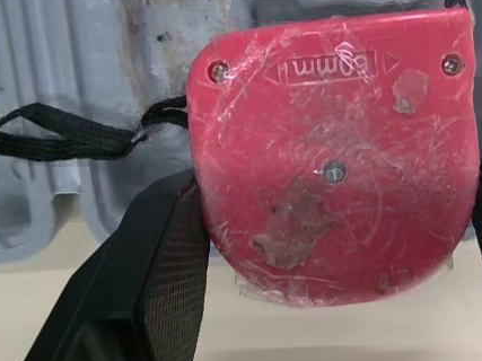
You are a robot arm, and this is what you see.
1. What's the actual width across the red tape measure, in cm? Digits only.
5.6
